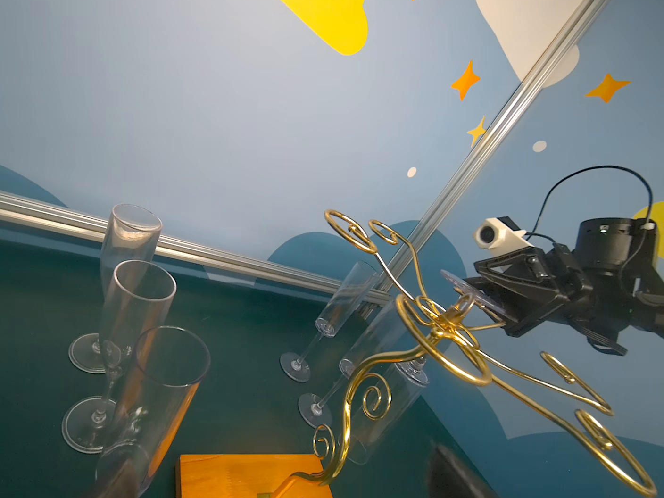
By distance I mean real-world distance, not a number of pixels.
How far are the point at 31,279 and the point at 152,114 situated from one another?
0.295 meters

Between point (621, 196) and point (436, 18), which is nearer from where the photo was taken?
point (436, 18)

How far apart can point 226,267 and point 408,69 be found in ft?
1.681

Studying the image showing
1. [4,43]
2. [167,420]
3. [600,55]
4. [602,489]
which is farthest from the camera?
[600,55]

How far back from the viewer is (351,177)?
0.756 meters

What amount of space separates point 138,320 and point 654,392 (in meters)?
0.838

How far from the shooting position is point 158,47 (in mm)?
442

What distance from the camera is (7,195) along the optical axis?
394mm

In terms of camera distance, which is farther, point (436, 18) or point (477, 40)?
point (477, 40)

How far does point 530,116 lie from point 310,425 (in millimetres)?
830

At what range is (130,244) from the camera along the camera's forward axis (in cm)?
30.4

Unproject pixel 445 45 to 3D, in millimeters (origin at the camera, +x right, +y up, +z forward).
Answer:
(206, 358, 703)

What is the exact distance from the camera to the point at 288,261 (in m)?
0.793

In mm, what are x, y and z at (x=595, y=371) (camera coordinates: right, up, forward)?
(498, -227, 687)

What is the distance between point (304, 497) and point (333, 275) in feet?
1.884

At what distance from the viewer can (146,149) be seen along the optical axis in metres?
0.493

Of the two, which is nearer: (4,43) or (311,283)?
(4,43)

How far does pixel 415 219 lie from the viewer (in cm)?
96.3

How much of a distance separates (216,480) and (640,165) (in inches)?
35.28

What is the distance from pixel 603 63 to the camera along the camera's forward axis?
0.809 metres

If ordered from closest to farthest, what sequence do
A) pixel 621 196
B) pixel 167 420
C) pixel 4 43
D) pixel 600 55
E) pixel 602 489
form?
1. pixel 167 420
2. pixel 4 43
3. pixel 602 489
4. pixel 621 196
5. pixel 600 55

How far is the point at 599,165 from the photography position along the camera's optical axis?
768mm

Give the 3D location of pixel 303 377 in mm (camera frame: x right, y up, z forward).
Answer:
(-59, -238, 596)
